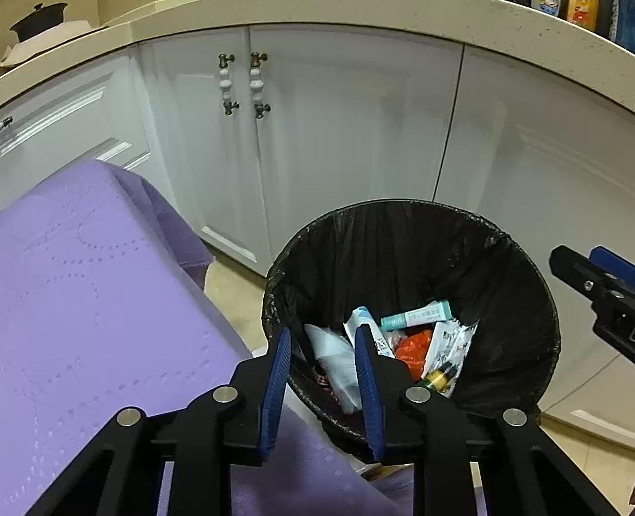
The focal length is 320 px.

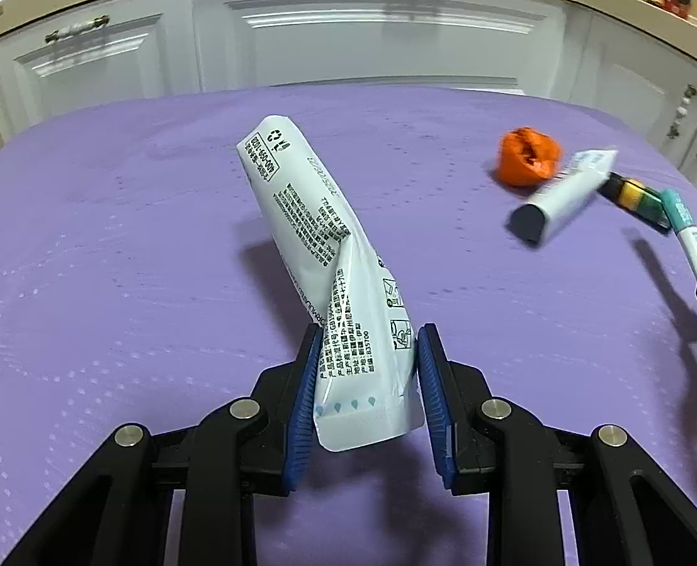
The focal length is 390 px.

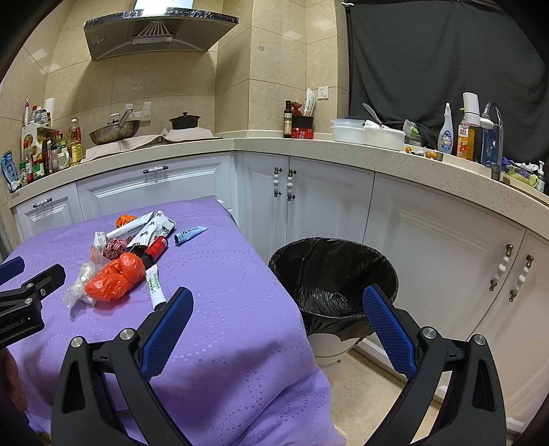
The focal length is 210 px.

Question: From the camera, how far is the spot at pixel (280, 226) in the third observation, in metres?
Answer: 0.892 m

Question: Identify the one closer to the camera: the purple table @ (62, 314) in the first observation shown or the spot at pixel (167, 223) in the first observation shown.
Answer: the purple table @ (62, 314) in the first observation shown

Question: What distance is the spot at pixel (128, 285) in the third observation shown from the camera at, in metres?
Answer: 0.222 m

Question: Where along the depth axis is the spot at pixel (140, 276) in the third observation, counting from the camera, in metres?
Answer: 0.243 m

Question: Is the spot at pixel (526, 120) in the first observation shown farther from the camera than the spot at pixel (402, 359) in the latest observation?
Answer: yes

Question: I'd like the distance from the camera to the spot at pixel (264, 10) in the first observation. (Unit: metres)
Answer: 0.357 m

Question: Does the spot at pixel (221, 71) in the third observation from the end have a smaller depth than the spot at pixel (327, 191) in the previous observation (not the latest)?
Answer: no

